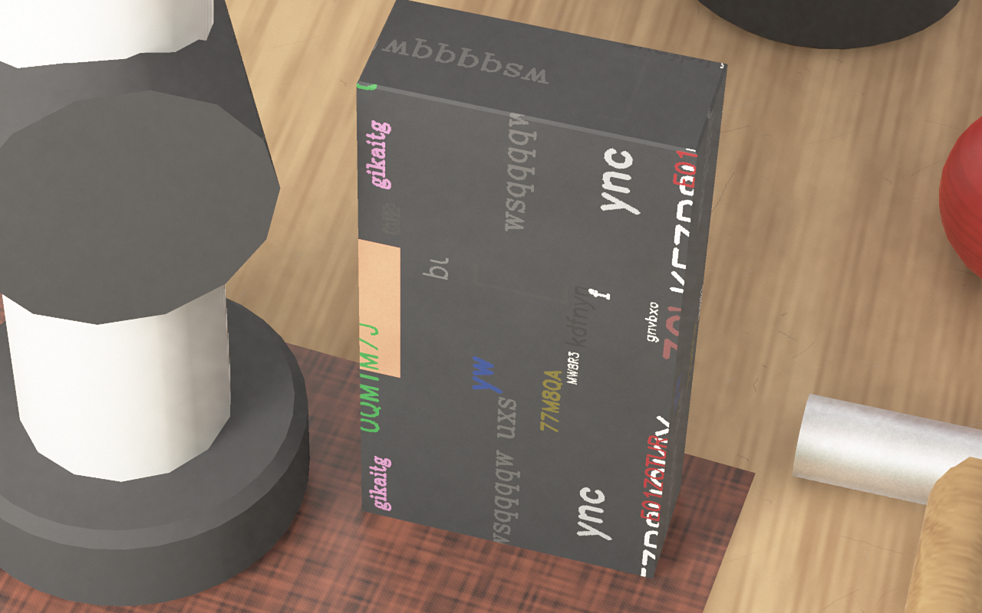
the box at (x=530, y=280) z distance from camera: 79.8 centimetres.
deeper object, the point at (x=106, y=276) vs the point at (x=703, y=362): The point at (x=703, y=362).
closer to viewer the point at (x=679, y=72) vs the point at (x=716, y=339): The point at (x=679, y=72).
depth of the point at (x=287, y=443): 86.6 centimetres.
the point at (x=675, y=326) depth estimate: 79.5 centimetres.
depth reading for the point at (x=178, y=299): 78.4 centimetres.
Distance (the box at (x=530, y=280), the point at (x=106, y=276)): 11.7 centimetres.
